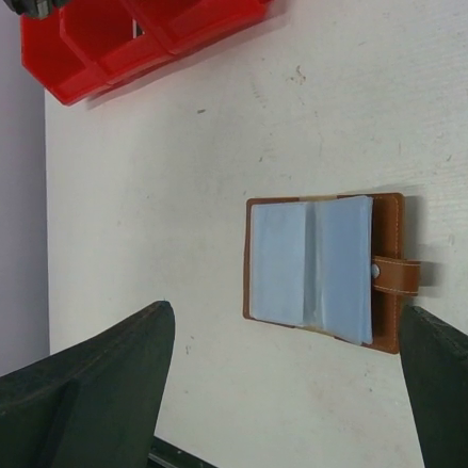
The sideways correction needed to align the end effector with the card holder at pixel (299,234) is 0.7 cm right.
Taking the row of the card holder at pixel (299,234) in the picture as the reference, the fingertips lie below it.
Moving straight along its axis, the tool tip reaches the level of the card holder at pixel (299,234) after 15.8 cm.
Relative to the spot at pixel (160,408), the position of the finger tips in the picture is higher.
